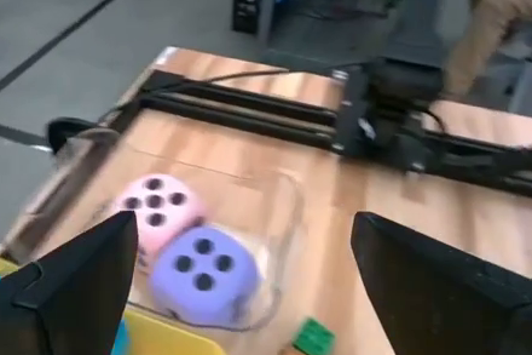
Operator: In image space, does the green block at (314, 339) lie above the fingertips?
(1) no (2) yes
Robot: 1
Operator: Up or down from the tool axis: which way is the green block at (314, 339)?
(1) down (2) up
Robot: 1
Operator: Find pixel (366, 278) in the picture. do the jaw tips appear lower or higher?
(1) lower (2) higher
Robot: 2
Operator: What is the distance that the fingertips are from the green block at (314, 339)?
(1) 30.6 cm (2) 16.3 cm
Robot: 1
